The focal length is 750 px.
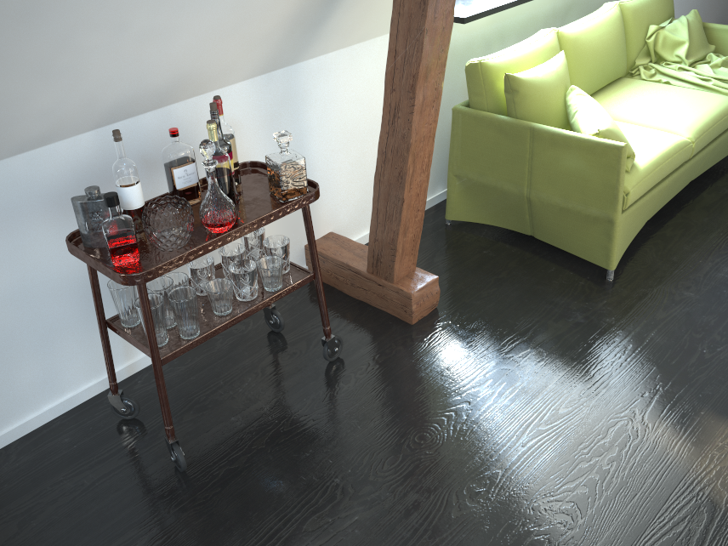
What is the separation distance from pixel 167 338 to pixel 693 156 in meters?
2.65

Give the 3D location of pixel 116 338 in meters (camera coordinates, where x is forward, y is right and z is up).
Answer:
(2.76, -0.91, -0.24)

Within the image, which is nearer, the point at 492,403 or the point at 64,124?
the point at 64,124

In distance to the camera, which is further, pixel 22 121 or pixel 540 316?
pixel 540 316

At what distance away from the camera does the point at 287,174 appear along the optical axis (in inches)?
94.9

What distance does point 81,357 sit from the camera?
2.68 m

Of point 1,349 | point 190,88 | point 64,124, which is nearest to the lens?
point 64,124

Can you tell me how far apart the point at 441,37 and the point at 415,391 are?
1222 millimetres

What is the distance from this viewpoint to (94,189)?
85.6 inches

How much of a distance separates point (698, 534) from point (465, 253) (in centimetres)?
170

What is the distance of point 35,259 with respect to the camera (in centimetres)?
242

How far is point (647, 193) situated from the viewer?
10.9 ft

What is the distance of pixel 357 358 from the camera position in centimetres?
289

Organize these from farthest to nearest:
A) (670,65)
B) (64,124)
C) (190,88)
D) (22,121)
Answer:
(670,65), (190,88), (64,124), (22,121)

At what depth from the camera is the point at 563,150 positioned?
3.18 meters

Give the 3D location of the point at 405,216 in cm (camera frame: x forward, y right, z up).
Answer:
(288, 16, 21)

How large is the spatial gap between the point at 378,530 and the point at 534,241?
1846 mm

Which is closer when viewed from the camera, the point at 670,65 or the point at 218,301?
the point at 218,301

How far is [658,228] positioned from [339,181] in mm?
1564

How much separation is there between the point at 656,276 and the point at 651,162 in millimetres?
496

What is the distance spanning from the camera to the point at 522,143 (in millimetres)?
3302

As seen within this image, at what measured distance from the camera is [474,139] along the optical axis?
11.4 feet

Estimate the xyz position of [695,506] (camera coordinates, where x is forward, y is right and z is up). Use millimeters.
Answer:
(2217, 969, -684)
